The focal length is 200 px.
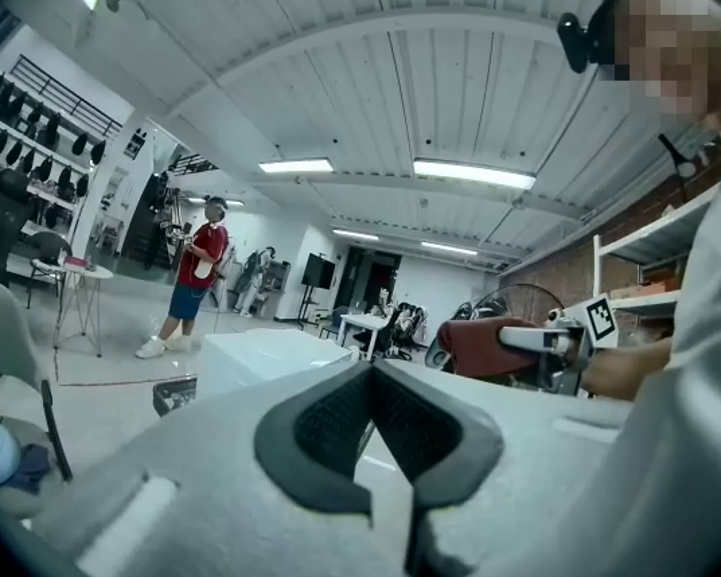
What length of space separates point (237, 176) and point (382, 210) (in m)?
3.13

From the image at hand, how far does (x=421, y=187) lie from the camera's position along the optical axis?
2.53 m

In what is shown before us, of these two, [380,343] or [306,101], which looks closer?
[306,101]

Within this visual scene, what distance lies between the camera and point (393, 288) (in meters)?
4.75

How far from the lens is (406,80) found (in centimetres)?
115.5

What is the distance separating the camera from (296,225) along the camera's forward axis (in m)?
4.67

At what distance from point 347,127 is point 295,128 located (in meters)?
0.76

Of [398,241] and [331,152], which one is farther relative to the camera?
[398,241]

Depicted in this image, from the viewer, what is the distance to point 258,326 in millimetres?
3793

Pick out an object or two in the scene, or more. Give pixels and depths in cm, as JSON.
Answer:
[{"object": "microwave", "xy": [267, 354], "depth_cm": 56.3}]

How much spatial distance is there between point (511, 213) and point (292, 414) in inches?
146.87

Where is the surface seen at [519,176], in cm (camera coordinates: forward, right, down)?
(139.7, 149.2, -101.0)

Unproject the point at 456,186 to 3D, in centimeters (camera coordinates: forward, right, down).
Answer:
(237.6, 131.7, -138.2)

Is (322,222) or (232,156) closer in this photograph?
(232,156)

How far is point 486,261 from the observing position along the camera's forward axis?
168.30 inches

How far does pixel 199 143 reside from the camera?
2497 mm

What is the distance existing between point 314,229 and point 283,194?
1.14 metres

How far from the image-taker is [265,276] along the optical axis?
464.4 cm
